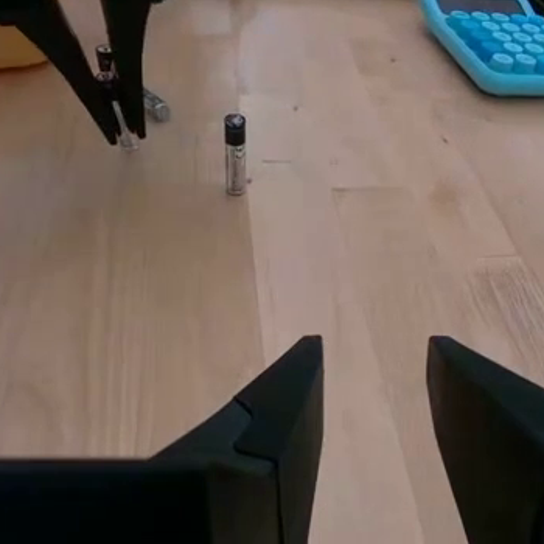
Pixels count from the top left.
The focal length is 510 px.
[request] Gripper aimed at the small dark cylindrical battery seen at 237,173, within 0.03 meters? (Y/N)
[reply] N
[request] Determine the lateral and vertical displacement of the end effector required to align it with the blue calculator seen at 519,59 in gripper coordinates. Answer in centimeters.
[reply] right by 12.9 centimeters, then up by 6.8 centimeters
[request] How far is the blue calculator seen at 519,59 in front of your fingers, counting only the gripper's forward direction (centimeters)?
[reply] 30.5 centimeters
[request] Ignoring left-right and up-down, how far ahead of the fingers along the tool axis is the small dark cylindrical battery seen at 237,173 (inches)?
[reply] 6.5 inches
